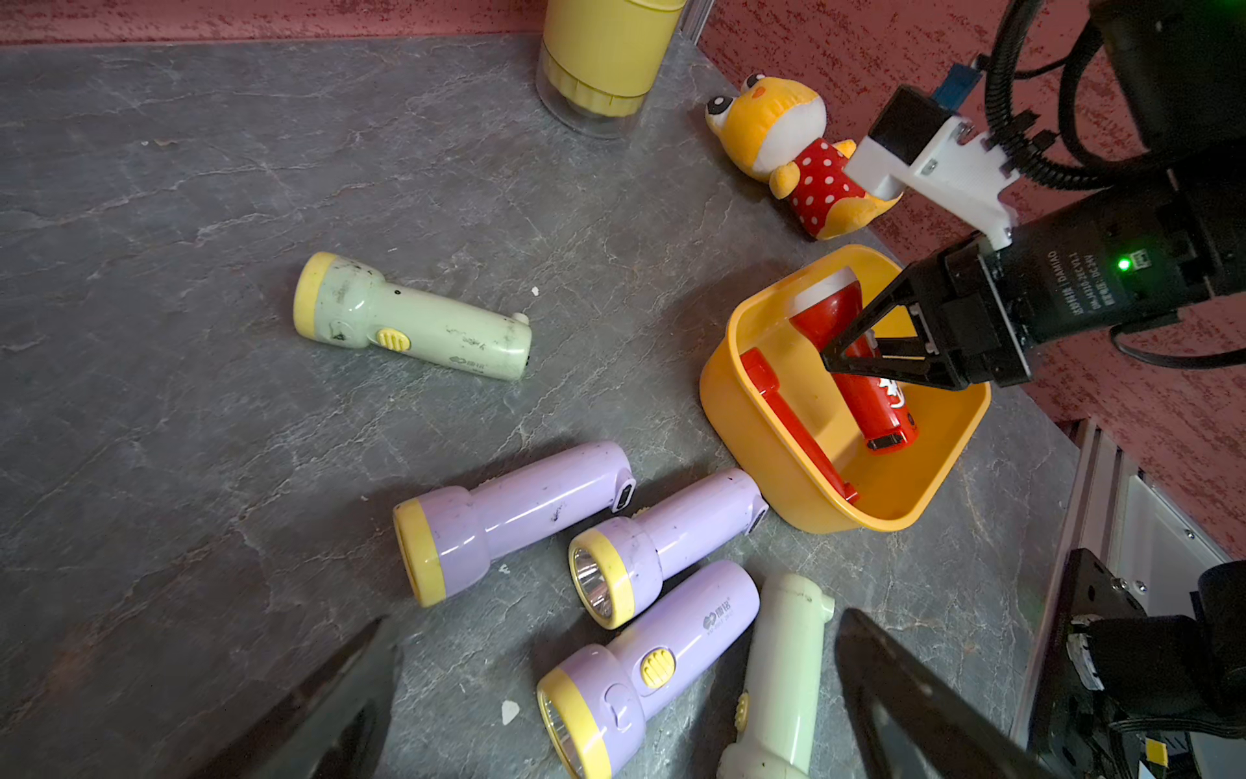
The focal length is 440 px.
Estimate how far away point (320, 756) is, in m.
0.070
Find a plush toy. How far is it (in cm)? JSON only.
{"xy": [768, 125], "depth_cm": 44.1}
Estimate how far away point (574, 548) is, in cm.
22.8
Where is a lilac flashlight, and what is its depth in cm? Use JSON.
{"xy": [456, 528], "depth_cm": 19.3}
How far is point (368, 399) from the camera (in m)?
0.248
